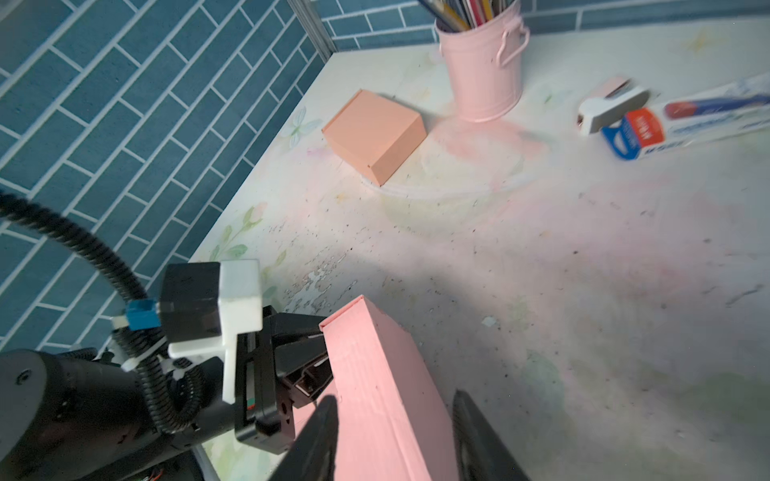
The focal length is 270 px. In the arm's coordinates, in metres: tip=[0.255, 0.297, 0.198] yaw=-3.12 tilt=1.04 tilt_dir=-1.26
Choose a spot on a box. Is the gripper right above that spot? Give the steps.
Box: pixel (375, 132)
Going straight down, the gripper lands at: (482, 408)
Offset right in the image ≈ -0.090 m
Offset up in the image ≈ 0.341 m
Image right, in the arm's axes = (cos(yaw), sin(yaw)) = (cos(-3.12), sin(-3.12)) = (-1.000, -0.022)
Image up, in the arm's axes = (-sin(yaw), cos(yaw)) = (0.022, -1.000)
Move = offset right × image right + offset up × image up = -0.090 × (-1.000, -0.022) + 0.341 × (0.022, -1.000) = (0.098, -0.339) m
Goal = tip + move = (0.255, 0.297) + (0.098, -0.339) = (0.353, -0.042) m
Distance to move = √(0.098² + (-0.339)²) = 0.353 m
Lined up (within 0.02 m)? 0.353 ≥ 0.02, so no
